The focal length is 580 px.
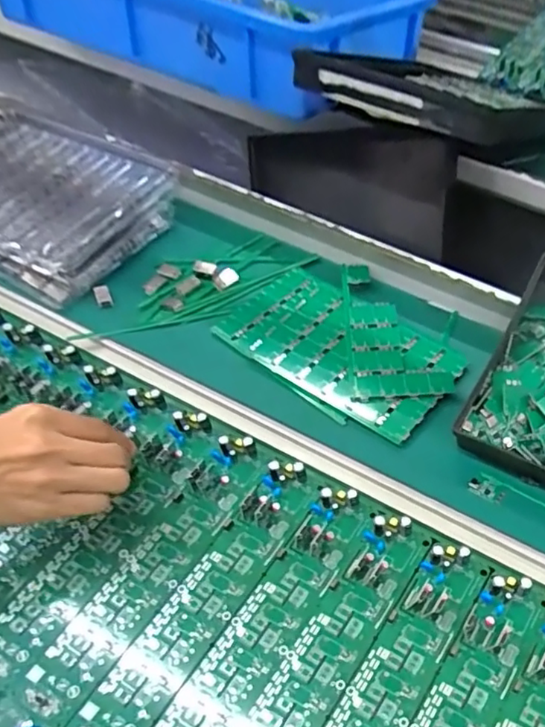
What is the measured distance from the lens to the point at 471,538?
40.4cm

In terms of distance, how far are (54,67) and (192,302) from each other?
57.0 cm

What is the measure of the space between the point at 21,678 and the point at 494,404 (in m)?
0.39

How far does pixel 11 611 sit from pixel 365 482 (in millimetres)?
273

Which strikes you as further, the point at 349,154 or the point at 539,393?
the point at 349,154

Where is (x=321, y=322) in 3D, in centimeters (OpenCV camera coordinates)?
(5.0, -2.7, 55.9)

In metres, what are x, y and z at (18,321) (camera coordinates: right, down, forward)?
(-0.221, -0.021, 0.619)

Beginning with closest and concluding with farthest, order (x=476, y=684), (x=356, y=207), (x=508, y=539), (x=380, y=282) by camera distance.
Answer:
(x=476, y=684) < (x=508, y=539) < (x=380, y=282) < (x=356, y=207)

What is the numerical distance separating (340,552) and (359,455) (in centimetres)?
8.5

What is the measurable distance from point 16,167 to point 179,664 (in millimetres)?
576

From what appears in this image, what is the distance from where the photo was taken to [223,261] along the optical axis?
2.106 ft

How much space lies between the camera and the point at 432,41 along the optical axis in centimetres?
115.6

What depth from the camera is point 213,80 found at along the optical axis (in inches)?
28.79

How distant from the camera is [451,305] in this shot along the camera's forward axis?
0.56 m

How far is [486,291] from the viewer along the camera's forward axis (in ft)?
1.69

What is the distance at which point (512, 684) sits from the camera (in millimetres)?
325

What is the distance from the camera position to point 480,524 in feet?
1.34

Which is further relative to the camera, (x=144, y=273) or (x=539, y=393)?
(x=144, y=273)

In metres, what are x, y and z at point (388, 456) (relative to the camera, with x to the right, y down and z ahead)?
(0.095, 0.078, 0.459)

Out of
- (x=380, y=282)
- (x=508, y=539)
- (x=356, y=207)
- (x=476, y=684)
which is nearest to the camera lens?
(x=476, y=684)

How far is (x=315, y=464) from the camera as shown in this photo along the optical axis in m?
0.47

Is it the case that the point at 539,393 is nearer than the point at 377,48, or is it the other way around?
the point at 539,393

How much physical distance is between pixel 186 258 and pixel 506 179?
326 mm
